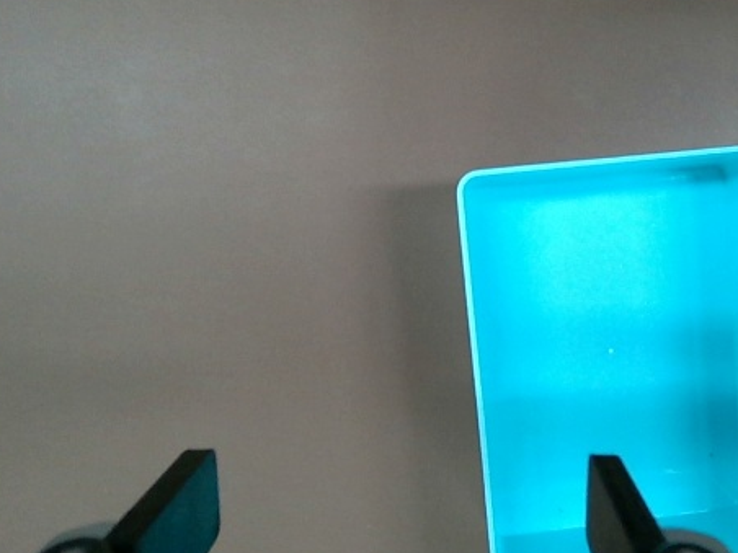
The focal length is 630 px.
Q: How far do the arm's fingertips sit from the teal bin at pixel (644, 286)? Tell me briefly.
A: About 15.7 inches from the teal bin at pixel (644, 286).
